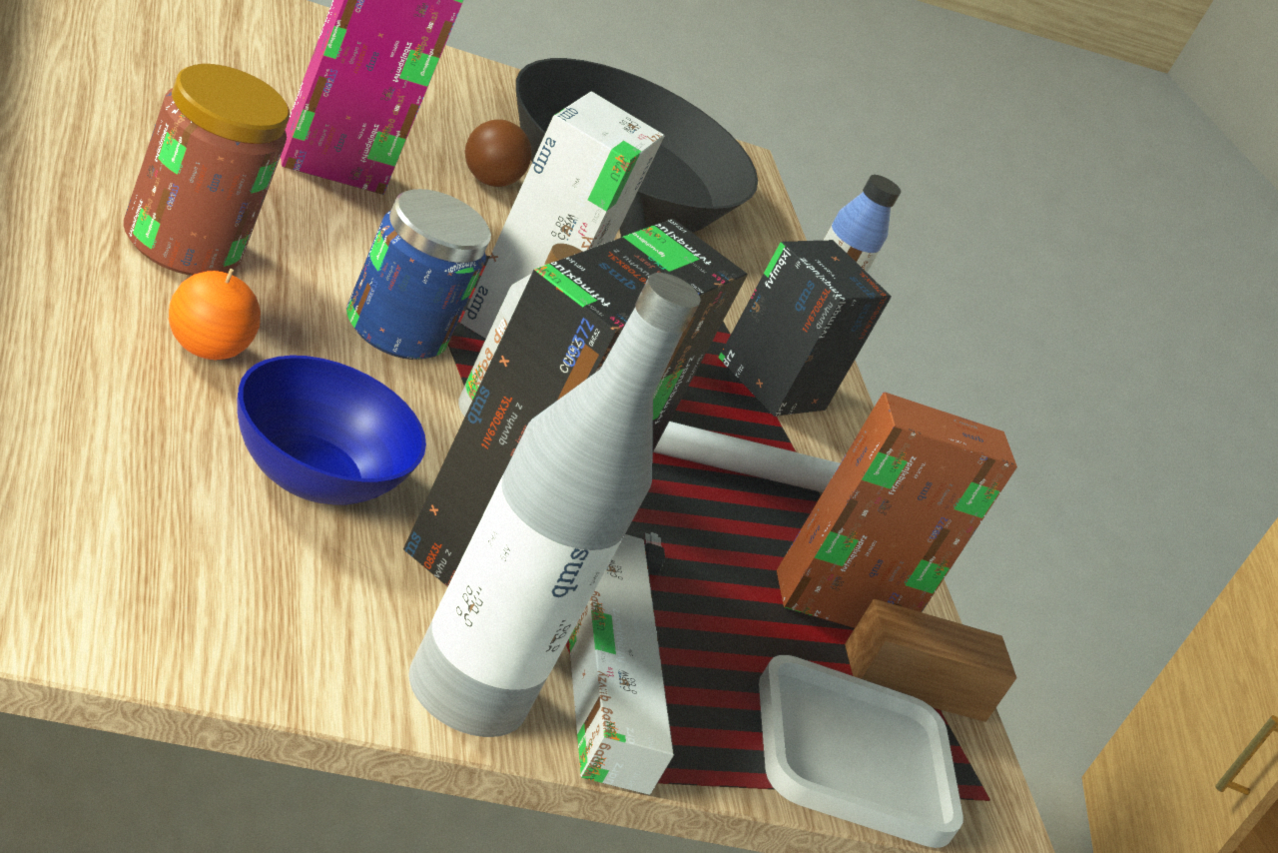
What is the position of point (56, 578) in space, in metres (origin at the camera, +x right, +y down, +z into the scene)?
(-0.329, 0.086, 1.158)

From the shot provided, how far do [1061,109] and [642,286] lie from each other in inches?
148.06

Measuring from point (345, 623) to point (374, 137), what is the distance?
0.531m

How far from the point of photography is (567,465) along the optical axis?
1101 mm

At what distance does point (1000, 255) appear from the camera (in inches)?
155.59

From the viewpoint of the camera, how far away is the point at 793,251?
1.612 metres

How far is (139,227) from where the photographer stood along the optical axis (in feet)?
4.721

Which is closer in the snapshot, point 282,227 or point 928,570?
point 928,570

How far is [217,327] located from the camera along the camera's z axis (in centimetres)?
135.1

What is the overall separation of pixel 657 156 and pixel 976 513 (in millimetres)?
658

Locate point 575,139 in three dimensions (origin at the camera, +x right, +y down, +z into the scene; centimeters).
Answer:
(-4.5, -20.4, 145.9)

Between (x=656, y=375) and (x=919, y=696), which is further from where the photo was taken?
(x=919, y=696)

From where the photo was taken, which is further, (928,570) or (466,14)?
(466,14)

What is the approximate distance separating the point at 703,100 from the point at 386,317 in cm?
256.4

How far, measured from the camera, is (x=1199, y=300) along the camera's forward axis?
420.0cm

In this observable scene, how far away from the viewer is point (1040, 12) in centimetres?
513.6

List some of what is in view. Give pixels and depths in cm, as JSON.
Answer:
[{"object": "tray", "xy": [858, 751], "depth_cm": 133.3}]

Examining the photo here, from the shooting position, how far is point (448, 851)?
2102 mm
